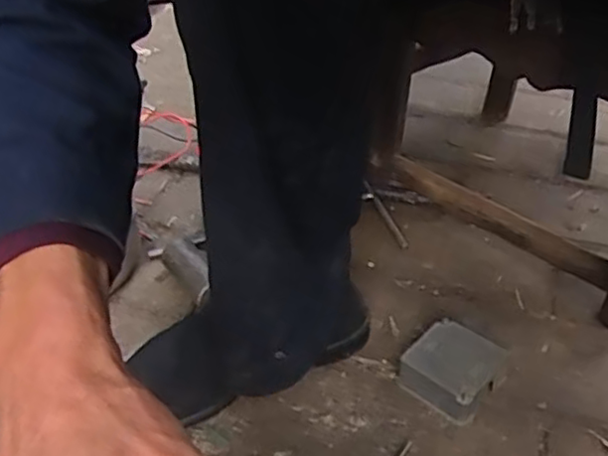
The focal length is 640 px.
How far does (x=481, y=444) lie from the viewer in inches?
21.13

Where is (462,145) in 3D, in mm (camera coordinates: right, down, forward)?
(227, -117, 909)

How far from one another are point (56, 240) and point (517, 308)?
50.7cm

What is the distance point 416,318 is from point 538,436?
16.5cm

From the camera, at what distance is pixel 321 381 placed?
0.595 meters

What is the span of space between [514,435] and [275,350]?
23.8 centimetres

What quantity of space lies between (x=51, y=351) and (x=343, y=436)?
1.138ft

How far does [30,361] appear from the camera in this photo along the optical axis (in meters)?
0.258

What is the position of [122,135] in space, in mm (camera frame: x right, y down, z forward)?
(-101, -52, 359)

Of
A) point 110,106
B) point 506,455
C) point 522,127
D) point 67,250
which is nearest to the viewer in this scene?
point 67,250

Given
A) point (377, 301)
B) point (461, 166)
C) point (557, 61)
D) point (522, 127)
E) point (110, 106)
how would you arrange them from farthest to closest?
1. point (522, 127)
2. point (461, 166)
3. point (377, 301)
4. point (557, 61)
5. point (110, 106)

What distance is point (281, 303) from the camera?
0.441 meters

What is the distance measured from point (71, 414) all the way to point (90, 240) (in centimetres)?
8.9

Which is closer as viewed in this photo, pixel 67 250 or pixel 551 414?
pixel 67 250

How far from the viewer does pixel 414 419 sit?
21.85 inches

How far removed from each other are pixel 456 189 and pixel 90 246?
0.534m

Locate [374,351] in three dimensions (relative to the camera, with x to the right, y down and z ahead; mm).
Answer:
(69, 121, 623)

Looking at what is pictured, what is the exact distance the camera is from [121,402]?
248mm

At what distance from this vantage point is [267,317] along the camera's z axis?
43.3 centimetres

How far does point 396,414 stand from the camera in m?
0.562

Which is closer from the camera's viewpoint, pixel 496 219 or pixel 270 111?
pixel 270 111

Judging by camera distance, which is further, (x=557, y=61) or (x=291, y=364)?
(x=557, y=61)

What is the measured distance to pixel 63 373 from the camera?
25.2 centimetres
